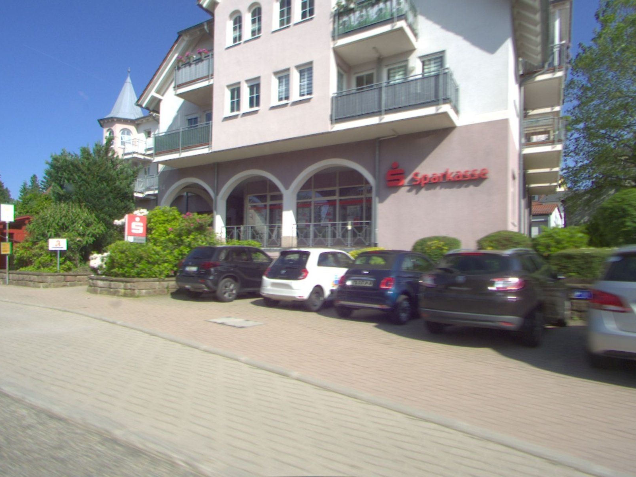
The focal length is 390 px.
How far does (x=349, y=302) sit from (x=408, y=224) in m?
6.29

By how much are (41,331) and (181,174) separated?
1349 cm

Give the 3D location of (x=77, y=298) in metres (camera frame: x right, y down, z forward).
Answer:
(-7.29, 1.75, 11.67)

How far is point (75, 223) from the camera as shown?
56.0ft

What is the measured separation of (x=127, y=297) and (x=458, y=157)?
11.3m

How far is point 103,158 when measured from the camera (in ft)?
65.1

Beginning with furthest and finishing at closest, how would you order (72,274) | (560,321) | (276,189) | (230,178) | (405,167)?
(276,189)
(230,178)
(72,274)
(405,167)
(560,321)

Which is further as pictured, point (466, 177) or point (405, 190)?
point (405, 190)

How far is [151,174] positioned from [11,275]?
15.7 meters

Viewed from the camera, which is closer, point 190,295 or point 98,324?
point 98,324

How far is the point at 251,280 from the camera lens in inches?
460

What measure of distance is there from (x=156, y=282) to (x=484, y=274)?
10019 millimetres

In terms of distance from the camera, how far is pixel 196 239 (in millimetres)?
13452

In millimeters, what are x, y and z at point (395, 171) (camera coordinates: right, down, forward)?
(2728, -2252, 13838)

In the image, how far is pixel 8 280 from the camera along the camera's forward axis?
1576cm

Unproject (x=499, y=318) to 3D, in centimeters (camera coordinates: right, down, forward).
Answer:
(255, 108, 553)

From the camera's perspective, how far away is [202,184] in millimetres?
18773

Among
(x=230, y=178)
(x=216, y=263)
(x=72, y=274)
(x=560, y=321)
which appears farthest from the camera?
(x=230, y=178)

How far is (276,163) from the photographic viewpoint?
653 inches

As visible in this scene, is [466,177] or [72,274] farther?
[72,274]

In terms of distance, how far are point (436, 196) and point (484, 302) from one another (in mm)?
8011

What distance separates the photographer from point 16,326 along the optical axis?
7569 millimetres

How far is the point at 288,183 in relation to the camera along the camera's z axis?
16254mm
